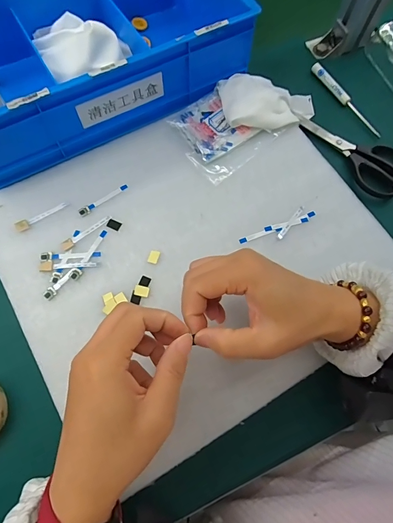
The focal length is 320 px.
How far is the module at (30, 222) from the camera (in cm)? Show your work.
Opposite edges: (15, 227), (67, 205)
Actual size across the line of sight ≈ 6.1 cm
Size in pixels = √((67 − 15)² + (227 − 205)²) = 56 px
Distance from the camera = focal length × actual size / size in pixels = 320 × 6.1 / 56 = 34.9 cm
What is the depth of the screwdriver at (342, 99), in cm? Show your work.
Opposite edges: (312, 65), (380, 137)
Actual size across the line of sight ≈ 13.0 cm
Size in pixels = √((380 − 312)² + (137 − 65)²) = 99 px
Distance from the camera = focal length × actual size / size in pixels = 320 × 13.0 / 99 = 42.0 cm
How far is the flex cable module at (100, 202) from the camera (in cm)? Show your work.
Opposite edges: (79, 214), (128, 187)
Actual size across the line of sight ≈ 6.1 cm
Size in pixels = √((128 − 79)² + (214 − 187)²) = 56 px
Distance from the camera = focal length × actual size / size in pixels = 320 × 6.1 / 56 = 34.9 cm
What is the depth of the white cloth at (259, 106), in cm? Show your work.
Opposite edges: (220, 98), (314, 110)
Actual size across the line of sight ≈ 11.6 cm
Size in pixels = √((314 − 220)² + (110 − 98)²) = 95 px
Distance from the camera = focal length × actual size / size in pixels = 320 × 11.6 / 95 = 39.1 cm
